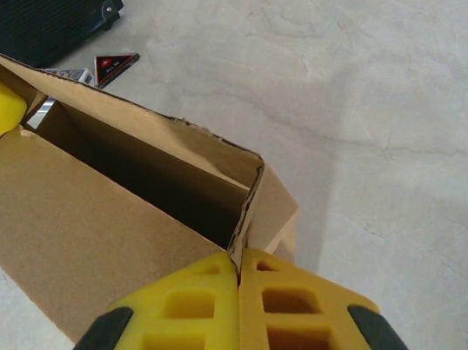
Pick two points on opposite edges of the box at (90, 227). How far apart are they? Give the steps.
True span: about 7.7 cm
Edges: (56, 323), (135, 105)
Apparent span = sqrt((135 - 56)^2 + (323 - 105)^2) = 232 px
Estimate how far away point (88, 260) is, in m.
0.12
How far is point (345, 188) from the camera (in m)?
0.27
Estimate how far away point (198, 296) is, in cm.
7.2
